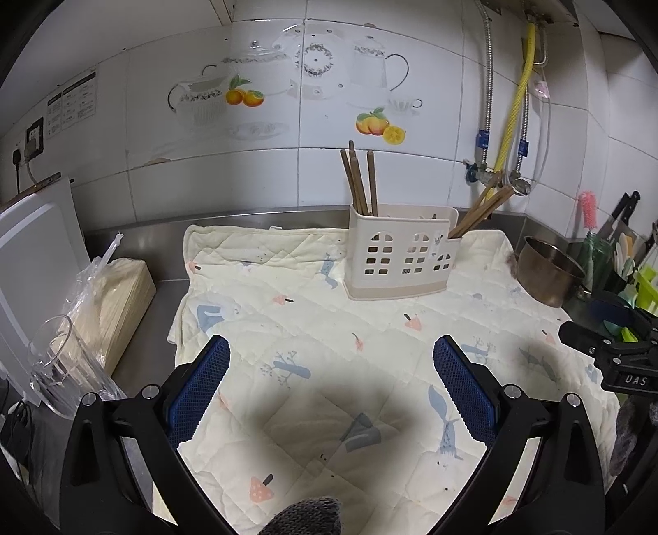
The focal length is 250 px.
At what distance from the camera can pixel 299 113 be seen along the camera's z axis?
0.37 meters

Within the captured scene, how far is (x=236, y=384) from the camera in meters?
0.25

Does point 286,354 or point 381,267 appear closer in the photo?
point 286,354

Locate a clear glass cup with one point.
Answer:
[58, 366]

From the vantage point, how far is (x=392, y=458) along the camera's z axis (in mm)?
189

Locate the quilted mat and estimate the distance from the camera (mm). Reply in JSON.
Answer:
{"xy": [370, 371], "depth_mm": 288}

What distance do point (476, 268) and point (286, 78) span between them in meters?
0.54

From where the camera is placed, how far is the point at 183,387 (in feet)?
0.22

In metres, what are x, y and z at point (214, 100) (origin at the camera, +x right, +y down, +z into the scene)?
(-0.193, -0.274, 0.321)

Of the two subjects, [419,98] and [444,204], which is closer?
[419,98]

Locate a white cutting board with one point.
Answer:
(37, 247)

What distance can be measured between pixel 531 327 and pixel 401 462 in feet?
1.12

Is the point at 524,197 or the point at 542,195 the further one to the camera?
the point at 524,197

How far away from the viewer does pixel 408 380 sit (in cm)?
27.5

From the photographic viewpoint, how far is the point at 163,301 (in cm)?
38.0

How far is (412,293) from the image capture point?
418 millimetres

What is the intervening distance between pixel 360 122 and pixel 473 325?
39.5cm

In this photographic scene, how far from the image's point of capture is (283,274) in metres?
0.44

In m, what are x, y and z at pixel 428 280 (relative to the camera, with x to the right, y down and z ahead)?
(0.167, 0.025, 0.415)

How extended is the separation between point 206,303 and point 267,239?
0.484 ft
